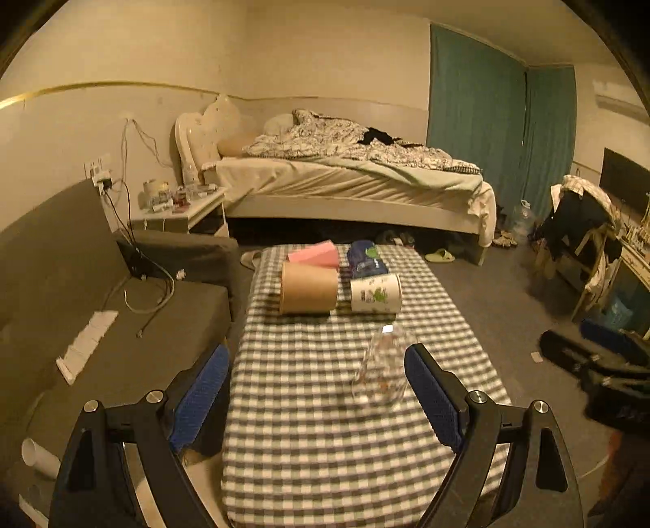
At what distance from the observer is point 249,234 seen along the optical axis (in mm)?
1742

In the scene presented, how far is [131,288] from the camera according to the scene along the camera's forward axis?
0.758 meters

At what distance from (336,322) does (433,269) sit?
1.363 meters

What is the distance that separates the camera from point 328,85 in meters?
2.197

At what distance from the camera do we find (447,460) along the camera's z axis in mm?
207

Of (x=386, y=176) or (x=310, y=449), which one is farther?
(x=386, y=176)

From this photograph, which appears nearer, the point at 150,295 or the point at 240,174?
the point at 150,295

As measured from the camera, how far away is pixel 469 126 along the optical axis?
7.476ft

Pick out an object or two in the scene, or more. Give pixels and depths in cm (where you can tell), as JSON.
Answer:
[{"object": "checked cloth", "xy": [309, 439], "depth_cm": 24.4}, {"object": "glass cup", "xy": [381, 372]}]

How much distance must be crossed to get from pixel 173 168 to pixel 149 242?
79.0 cm

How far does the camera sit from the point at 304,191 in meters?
1.426

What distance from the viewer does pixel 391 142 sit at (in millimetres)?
1853

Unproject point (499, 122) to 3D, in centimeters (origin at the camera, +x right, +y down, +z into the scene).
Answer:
(242.5, -204.9, 213.7)

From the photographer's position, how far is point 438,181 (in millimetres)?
1306

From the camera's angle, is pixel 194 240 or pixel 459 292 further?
pixel 459 292

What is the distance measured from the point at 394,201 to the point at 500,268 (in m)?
1.097

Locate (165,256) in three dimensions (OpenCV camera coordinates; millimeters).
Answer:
(-561, -81, 810)

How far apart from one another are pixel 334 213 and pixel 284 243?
0.434 metres
